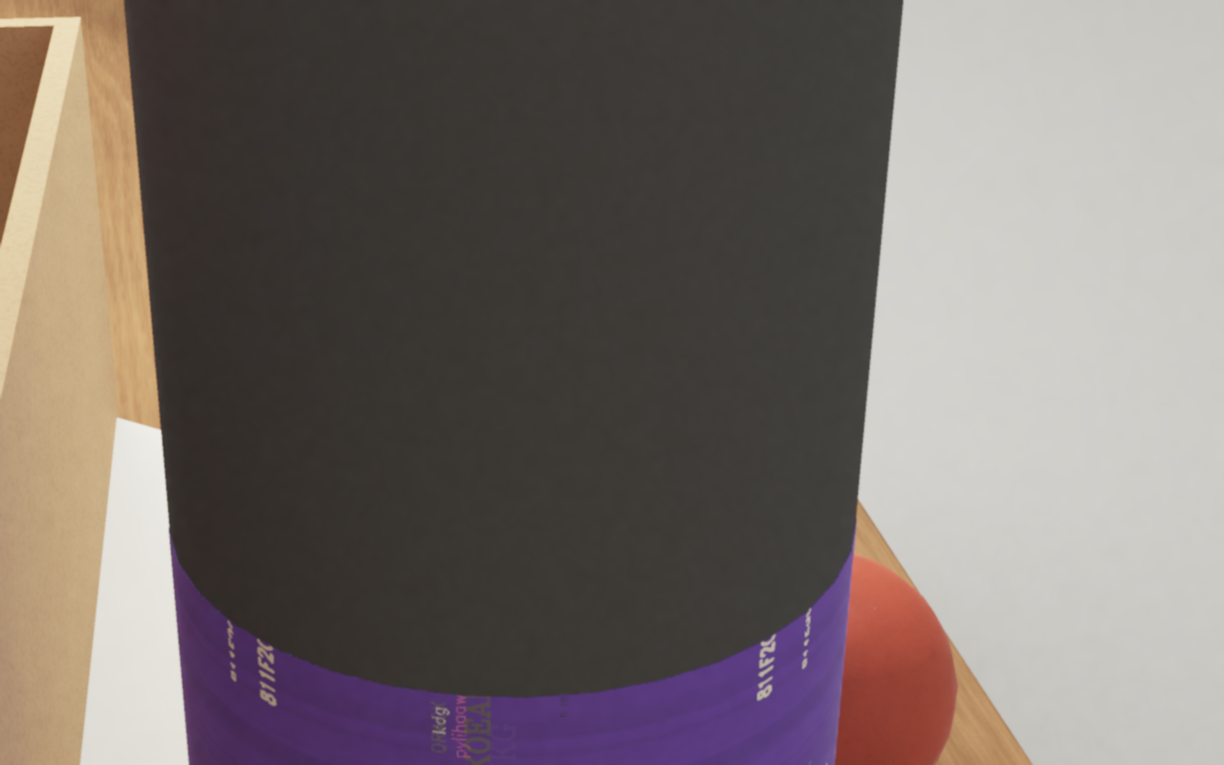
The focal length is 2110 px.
The distance from the camera to the spot at column 66, row 724 is 0.44 m.
Of the spot at column 383, row 229 and the spot at column 277, row 722, the one farther from the camera is the spot at column 277, row 722.
The depth of the spot at column 345, row 478 is 0.22 m.
From the spot at column 671, row 610 to the spot at column 383, row 229 it is 0.06 m.
The spot at column 391, row 363 appears at a camera distance of 0.22 m.
distance from the spot at column 66, row 724 to the spot at column 277, row 722 is roughly 0.22 m
The vector from the spot at column 345, row 478 to the spot at column 508, row 316 has a length of 0.03 m.
The spot at column 671, row 610 appears at a camera distance of 0.23 m.
